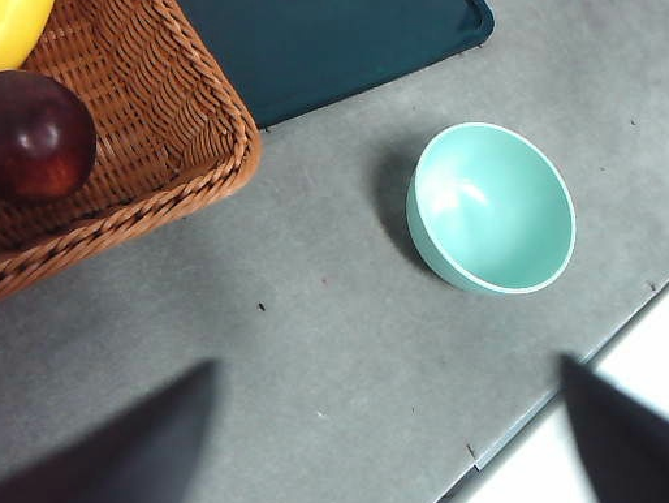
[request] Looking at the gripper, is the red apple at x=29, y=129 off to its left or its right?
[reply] Left.
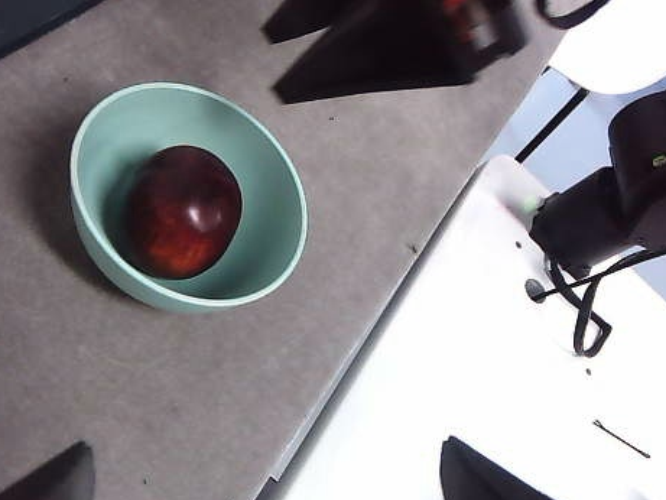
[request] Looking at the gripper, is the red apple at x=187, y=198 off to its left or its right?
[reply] Left.
